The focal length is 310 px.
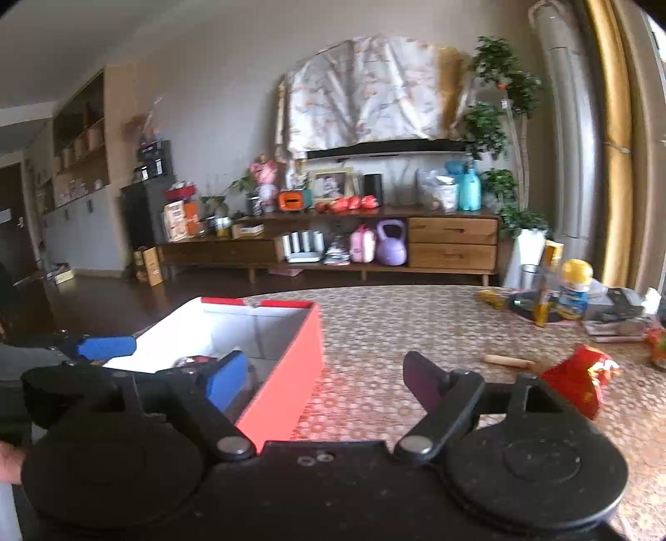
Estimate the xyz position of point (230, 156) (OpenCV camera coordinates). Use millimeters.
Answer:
(-751, -980, 2190)

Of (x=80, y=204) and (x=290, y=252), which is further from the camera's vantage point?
(x=80, y=204)

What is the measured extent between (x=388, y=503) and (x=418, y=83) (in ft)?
6.40

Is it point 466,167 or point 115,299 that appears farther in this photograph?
point 115,299

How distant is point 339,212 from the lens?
1824 millimetres

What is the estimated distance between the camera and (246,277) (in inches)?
90.56

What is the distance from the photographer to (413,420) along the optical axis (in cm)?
33.6

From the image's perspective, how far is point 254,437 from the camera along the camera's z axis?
24.0cm

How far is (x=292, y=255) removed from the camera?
208.2 cm

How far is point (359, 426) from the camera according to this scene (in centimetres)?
33.9

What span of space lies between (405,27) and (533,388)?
2.13 meters

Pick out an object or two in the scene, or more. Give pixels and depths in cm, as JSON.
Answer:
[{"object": "patterned cloth", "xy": [396, 321], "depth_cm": 56.5}, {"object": "yellow-capped bottle", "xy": [575, 287], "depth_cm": 43.6}, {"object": "wooden sideboard", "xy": [452, 244], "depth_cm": 158.3}, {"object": "red snack bag", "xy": [581, 383], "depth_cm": 27.8}, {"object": "small sausage stick", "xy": [506, 360], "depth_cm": 39.4}]

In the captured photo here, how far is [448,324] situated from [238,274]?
209.6cm

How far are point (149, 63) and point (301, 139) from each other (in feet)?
6.53

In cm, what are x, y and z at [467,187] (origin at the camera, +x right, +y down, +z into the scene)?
(76.8, -52.4, 153.3)

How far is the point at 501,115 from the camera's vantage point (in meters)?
1.34

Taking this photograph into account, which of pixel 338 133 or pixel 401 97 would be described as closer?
pixel 401 97

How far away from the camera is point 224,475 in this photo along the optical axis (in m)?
0.05
